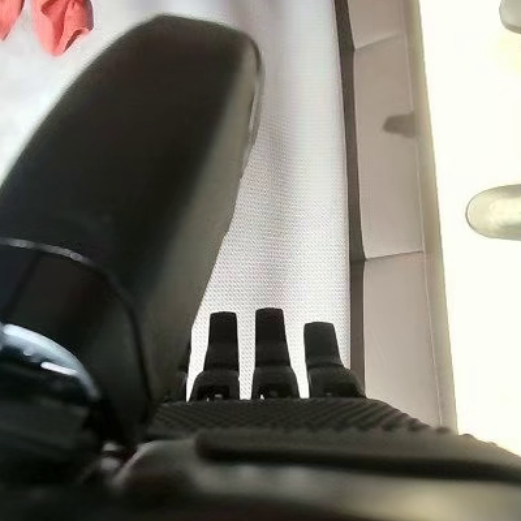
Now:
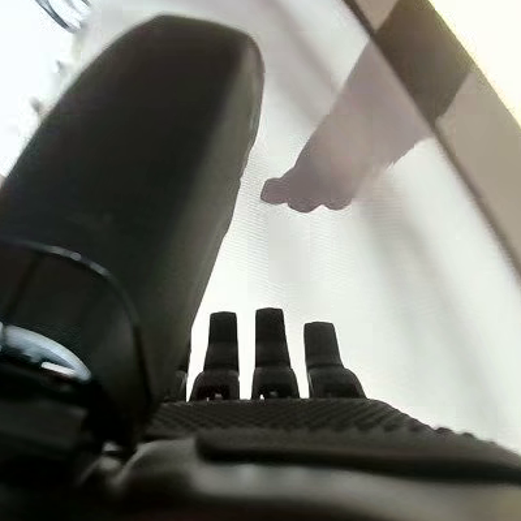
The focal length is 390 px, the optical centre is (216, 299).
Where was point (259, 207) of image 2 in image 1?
hidden
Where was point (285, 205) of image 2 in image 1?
hidden
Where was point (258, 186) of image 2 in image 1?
hidden
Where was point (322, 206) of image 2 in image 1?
hidden
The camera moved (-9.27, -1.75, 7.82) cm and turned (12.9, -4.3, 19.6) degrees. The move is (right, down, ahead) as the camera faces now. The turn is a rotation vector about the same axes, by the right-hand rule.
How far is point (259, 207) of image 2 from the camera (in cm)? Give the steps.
In image 1: hidden, so can't triangulate
Estimated depth ≈ 32.5 cm
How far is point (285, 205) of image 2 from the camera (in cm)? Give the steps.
In image 1: hidden, so can't triangulate
Estimated depth ≈ 32.4 cm
